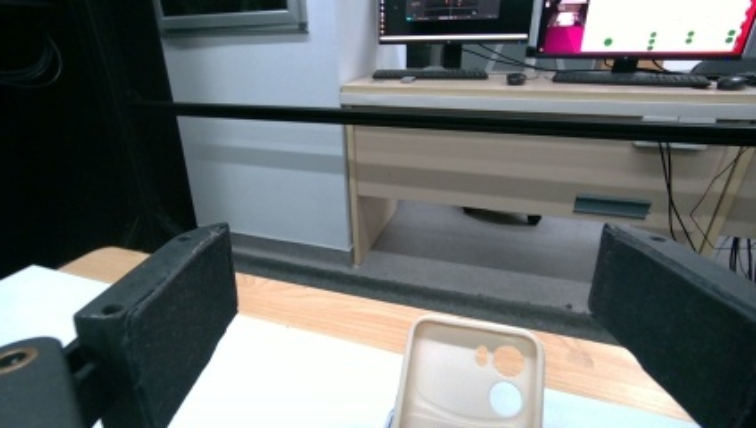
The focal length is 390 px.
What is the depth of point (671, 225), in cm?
113.4
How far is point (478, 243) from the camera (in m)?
1.81
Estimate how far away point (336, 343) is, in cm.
38.8
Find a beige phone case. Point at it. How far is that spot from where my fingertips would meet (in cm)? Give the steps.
Where the fingertips would meet: at (407, 236), depth ~ 11.2 cm
Beige phone case: at (468, 373), depth ~ 23.6 cm
Ahead = object depth - fingertip depth = 23.6 - 11.2 = 12.4 cm
Right of the fingertips ~ 4.7 cm
Down from the fingertips ~ 9.1 cm
Distance = sqrt(ahead**2 + right**2 + down**2) = sqrt(12.4**2 + 4.7**2 + 9.1**2) = 16.1 cm
